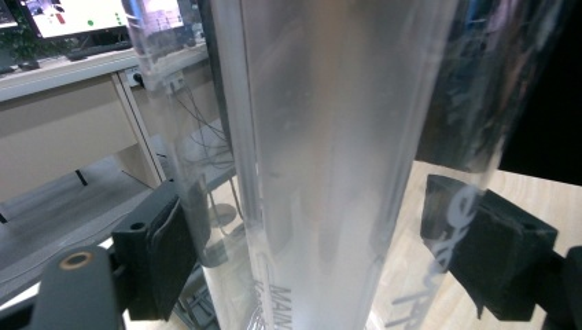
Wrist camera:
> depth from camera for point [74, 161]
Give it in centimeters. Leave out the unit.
138.3
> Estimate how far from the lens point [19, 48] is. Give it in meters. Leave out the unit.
1.493
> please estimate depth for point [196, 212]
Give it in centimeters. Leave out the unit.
7.2
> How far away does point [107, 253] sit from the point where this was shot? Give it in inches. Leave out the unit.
2.5
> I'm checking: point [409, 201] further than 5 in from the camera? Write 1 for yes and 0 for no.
0
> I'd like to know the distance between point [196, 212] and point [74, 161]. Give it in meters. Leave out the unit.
1.643
